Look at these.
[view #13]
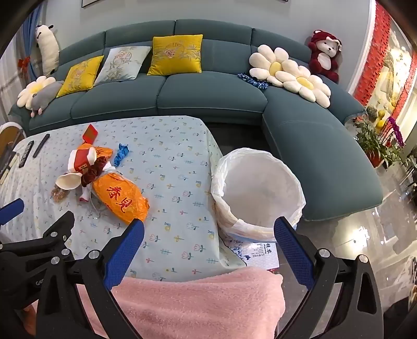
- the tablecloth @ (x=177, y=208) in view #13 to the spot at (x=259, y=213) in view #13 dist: 33.4 cm
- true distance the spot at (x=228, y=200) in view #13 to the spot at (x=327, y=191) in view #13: 40.6 cm
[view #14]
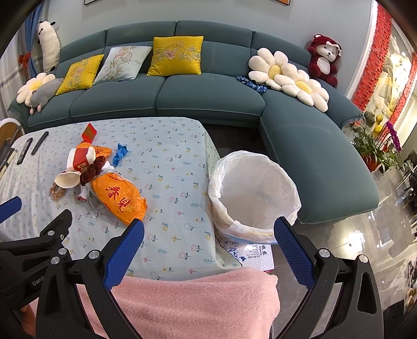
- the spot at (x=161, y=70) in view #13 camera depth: 103.5 cm
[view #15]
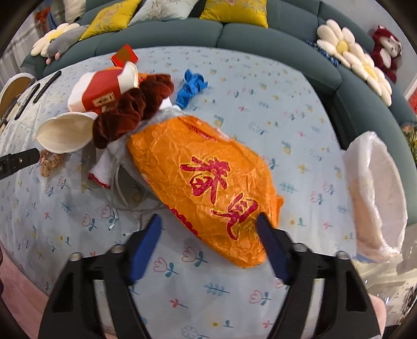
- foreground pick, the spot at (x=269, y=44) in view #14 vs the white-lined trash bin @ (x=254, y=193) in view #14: the white-lined trash bin @ (x=254, y=193) in view #14
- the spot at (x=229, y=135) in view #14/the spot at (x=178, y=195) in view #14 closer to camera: the spot at (x=178, y=195) in view #14
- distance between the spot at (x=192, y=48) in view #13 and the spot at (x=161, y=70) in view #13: 31.6 cm
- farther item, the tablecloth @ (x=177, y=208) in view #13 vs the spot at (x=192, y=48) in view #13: the spot at (x=192, y=48) in view #13
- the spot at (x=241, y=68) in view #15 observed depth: 28.2 cm
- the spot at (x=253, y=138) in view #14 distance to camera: 131.5 cm
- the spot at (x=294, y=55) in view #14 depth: 114.5 cm
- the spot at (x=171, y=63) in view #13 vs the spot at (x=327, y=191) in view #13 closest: the spot at (x=327, y=191) in view #13
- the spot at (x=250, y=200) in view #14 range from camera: 59.0 cm
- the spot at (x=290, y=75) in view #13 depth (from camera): 108.2 cm
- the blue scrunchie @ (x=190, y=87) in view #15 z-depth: 21.1 cm
